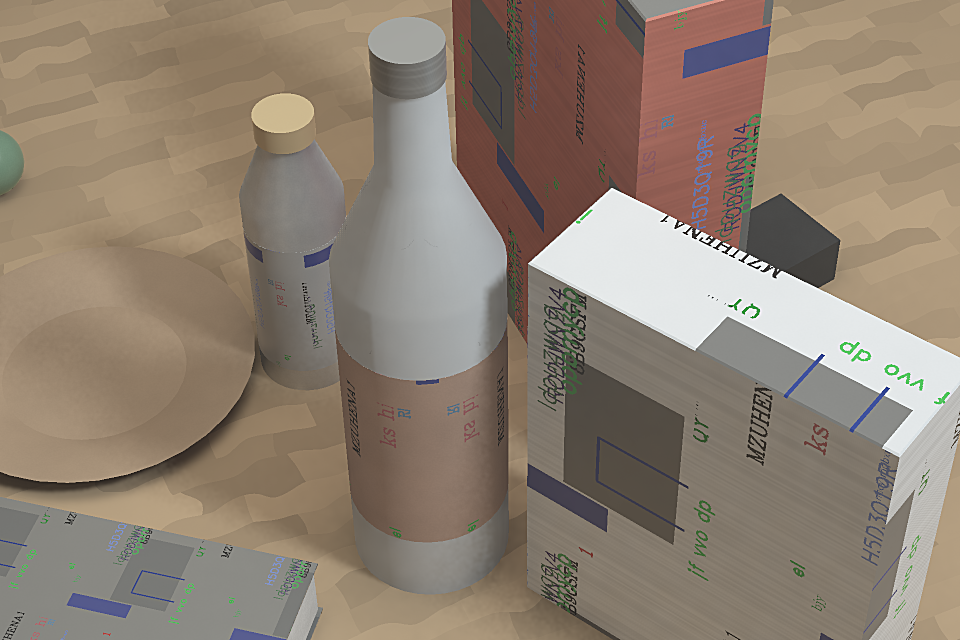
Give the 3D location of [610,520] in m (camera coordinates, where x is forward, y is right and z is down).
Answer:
(0.866, 0.057, 0.088)

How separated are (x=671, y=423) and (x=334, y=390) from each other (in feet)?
0.948

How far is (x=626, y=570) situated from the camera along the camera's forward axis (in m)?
0.881

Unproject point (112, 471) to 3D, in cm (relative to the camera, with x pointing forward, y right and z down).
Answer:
(98.4, -18.4, 7.6)

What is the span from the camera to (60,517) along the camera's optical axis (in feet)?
3.072

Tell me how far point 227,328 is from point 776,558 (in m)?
0.372

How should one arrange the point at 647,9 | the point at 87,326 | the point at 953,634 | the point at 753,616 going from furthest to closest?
the point at 87,326
the point at 953,634
the point at 753,616
the point at 647,9

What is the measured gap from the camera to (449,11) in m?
1.275

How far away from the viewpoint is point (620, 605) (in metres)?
0.902

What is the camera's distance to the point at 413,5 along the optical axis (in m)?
1.281

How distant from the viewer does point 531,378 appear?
84.1 centimetres

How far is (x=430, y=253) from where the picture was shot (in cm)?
80.3

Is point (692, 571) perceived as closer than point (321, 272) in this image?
Yes

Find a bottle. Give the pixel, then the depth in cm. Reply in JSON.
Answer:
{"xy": [421, 337], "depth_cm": 82.0}

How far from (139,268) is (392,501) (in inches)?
10.48

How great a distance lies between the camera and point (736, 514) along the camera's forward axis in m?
0.804

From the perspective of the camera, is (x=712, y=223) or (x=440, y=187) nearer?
(x=440, y=187)

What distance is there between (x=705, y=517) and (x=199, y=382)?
1.070 feet
